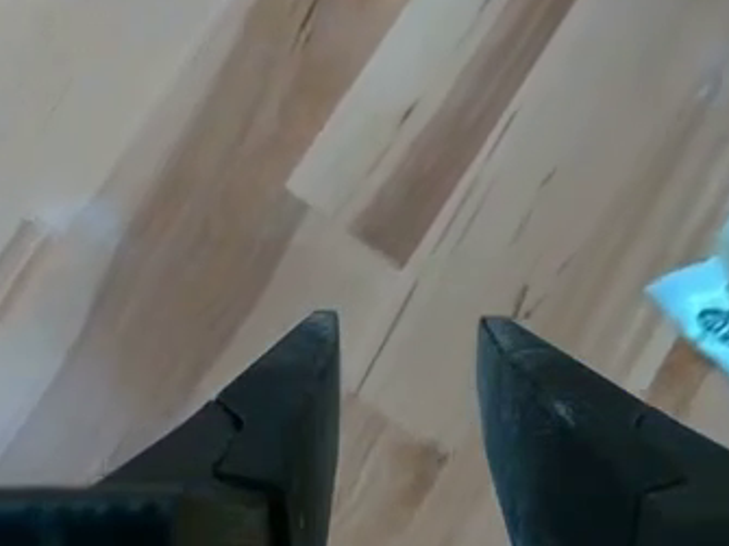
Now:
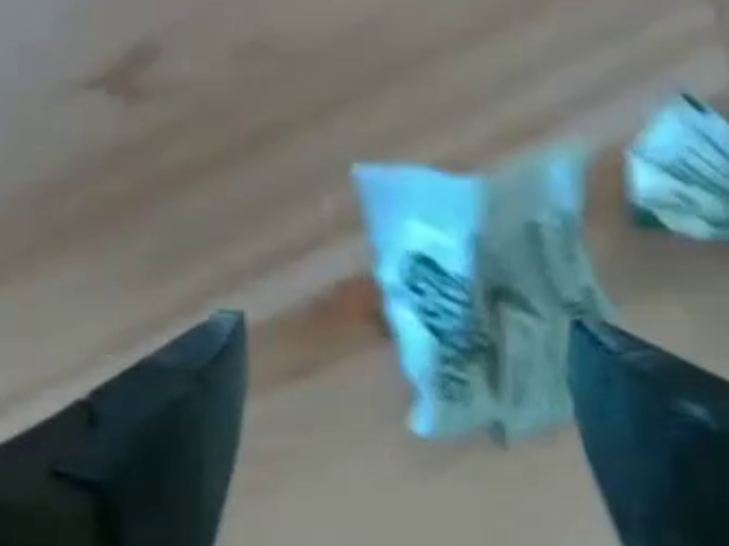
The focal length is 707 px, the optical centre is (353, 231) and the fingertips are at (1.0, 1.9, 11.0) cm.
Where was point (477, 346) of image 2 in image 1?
out of view
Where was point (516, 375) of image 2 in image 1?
out of view
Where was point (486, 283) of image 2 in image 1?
out of view
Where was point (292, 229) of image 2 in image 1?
[631, 336]
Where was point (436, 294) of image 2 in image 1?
[727, 325]
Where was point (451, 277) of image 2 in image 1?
[728, 311]
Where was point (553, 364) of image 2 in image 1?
out of view
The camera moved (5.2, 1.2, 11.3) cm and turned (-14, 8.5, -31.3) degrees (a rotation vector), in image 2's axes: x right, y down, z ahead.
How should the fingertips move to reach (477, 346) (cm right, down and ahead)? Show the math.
Same point in image 1: out of view, so can't triangulate
Estimated depth ~ 13.2 cm
Right of the camera = (x - centre x) * depth / focal length = (477 - 353) * 13.2 / 707 = 2.3 cm
Down from the camera = (y - centre y) * depth / focal length = (346 - 231) * 13.2 / 707 = 2.1 cm
Offset = (right, down, depth) - fingertips = (2.3, 2.1, 13.2) - (1.0, 1.9, 11.0) = (1.3, 0.2, 2.2) cm
Is that point where the fingertips would close? no
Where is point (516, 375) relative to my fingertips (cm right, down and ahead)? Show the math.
Same point in image 1: out of view, so can't triangulate
Estimated depth ~ 13.9 cm
Right of the camera = (x - centre x) * depth / focal length = (516 - 353) * 13.9 / 707 = 3.2 cm
Down from the camera = (y - centre y) * depth / focal length = (375 - 231) * 13.9 / 707 = 2.8 cm
Offset = (right, down, depth) - fingertips = (3.2, 2.8, 13.9) - (1.0, 1.9, 11.0) = (2.2, 0.9, 2.9) cm
Is that point where the fingertips would close? no
